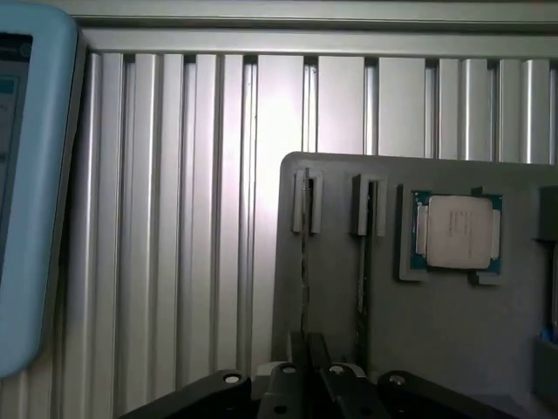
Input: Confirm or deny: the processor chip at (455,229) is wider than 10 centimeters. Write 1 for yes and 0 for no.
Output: 0
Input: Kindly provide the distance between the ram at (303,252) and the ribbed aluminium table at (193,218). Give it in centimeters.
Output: 7 centimeters
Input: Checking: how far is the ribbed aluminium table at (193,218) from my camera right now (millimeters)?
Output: Roughly 223 millimeters.
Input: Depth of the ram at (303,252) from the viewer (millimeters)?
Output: About 211 millimeters.
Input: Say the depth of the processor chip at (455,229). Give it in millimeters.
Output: It's roughly 200 millimeters from the lens.
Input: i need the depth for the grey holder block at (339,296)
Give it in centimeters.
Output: The depth is 21 centimeters.
